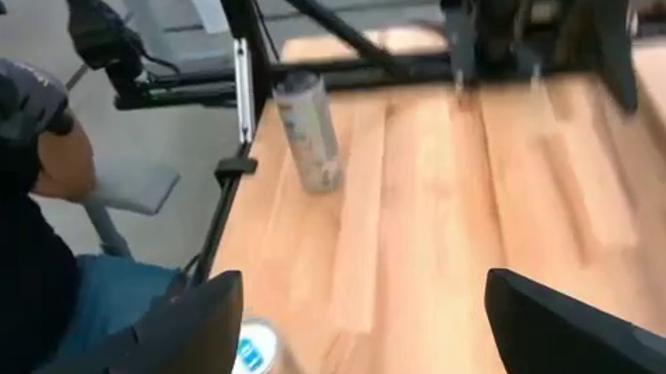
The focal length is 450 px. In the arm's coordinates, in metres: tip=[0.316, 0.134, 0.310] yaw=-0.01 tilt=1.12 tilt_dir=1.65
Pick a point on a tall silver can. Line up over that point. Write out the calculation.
Tall silver can: pixel (301, 96)
Going straight down, the gripper lands: below the image
Gap right in the image ≈ -0.071 m
Gap up in the image ≈ 0.351 m
Image right, in the arm's axes = (cos(yaw), sin(yaw)) = (cos(-0.01), sin(-0.01)) = (1.000, -0.010)
Image up, in the arm's axes = (-sin(yaw), cos(yaw)) = (0.010, 1.000)
Move = gap right × image right + gap up × image up = -0.071 × (1.000, -0.010) + 0.351 × (0.010, 1.000) = (-0.067, 0.352) m
Goal = tip + move = (0.316, 0.134) + (-0.067, 0.352) = (0.249, 0.486) m
Length of the move = √((-0.067)² + 0.352²) = 0.358 m
Lined up before moving (within 0.02 m)? 0.358 ≥ 0.02, so no
